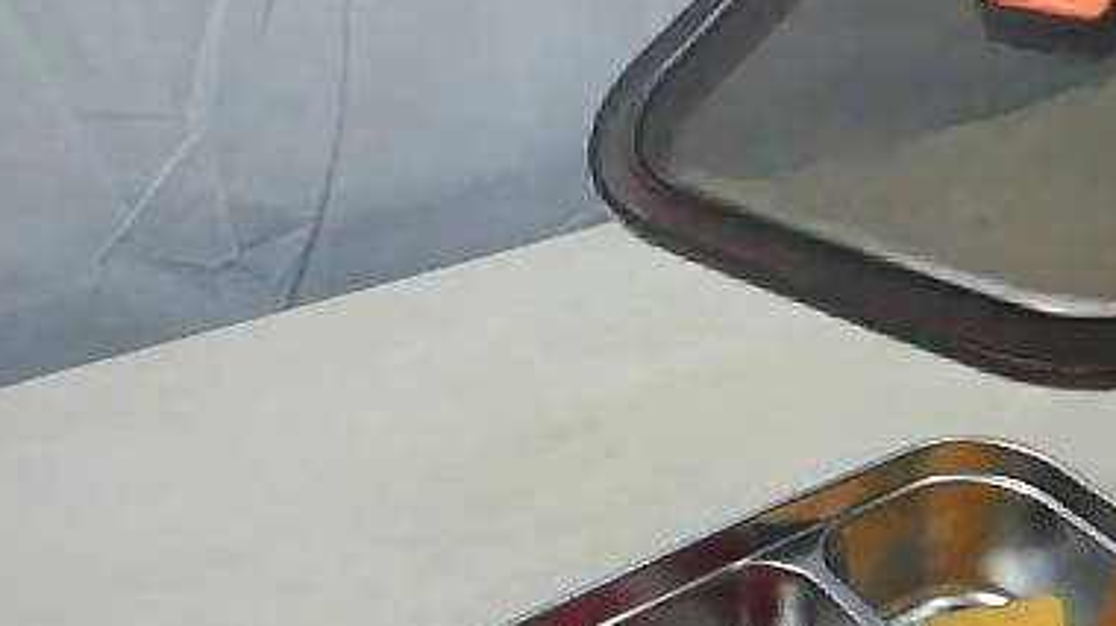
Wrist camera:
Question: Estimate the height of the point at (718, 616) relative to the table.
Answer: About 3.5 centimeters.

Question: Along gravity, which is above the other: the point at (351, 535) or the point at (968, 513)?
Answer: The point at (968, 513).

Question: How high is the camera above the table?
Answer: About 35.9 centimeters.

